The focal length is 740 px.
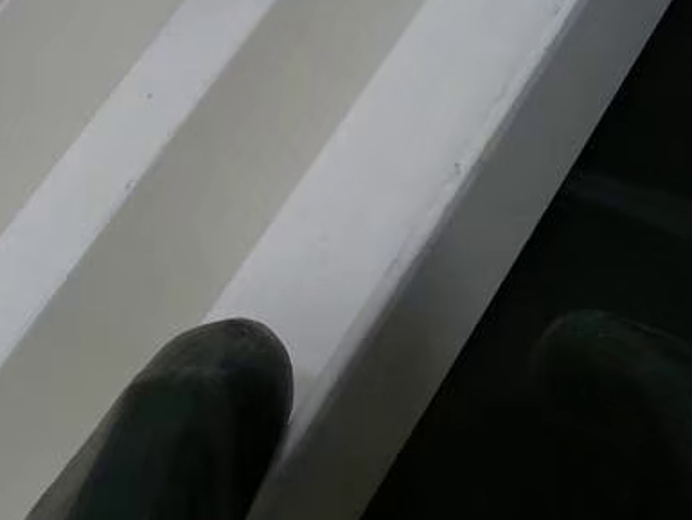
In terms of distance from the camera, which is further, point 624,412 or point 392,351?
point 392,351

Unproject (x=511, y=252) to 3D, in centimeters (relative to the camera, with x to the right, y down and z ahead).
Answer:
(2.8, -0.1, 12.3)

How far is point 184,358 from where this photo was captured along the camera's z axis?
81mm

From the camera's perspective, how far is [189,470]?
6.3cm

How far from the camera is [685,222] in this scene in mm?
124

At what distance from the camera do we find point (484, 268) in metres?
0.118

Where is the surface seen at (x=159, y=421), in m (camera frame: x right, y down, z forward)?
(-0.017, 0.015, 0.067)

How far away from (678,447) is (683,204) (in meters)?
0.069

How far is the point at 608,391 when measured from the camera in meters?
0.081

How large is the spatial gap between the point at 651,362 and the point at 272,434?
4.3 centimetres

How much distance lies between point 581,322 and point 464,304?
0.091 ft

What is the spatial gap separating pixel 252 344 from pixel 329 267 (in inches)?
1.51

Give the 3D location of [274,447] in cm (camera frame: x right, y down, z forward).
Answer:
(-0.9, 2.3, 8.8)

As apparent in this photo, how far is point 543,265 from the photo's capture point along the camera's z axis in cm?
12.9

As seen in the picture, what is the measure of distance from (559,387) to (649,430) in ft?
0.062

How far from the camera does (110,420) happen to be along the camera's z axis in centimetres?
7.0

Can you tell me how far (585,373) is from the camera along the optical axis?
0.086m

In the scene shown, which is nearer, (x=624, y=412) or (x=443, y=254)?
(x=624, y=412)

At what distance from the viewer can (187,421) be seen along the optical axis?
68mm
